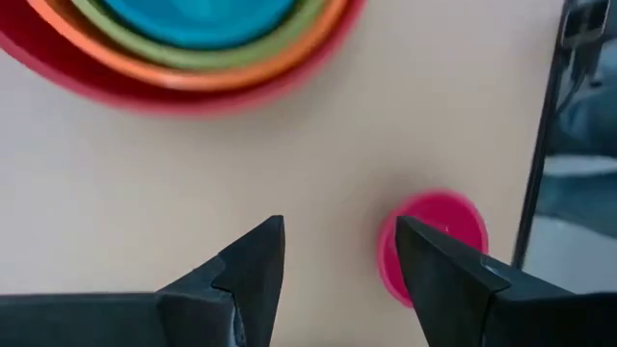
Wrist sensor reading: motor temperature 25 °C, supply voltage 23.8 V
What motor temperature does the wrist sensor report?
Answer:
The motor temperature is 25 °C.
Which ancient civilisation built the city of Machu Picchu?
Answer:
The Inca built Machu Picchu.
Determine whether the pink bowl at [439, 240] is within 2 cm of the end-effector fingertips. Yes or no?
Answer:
no
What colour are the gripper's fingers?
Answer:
Black
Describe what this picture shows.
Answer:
A gripper is held over a pale surface with a small round pink bowl or cup between its fingertips, a stack of colourful nested bowls at the top left, and a dark-edged, shiny object on the right.
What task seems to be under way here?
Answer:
The gripper seems to be about to pick up the small pink item, perhaps to add it to the nested bowls.
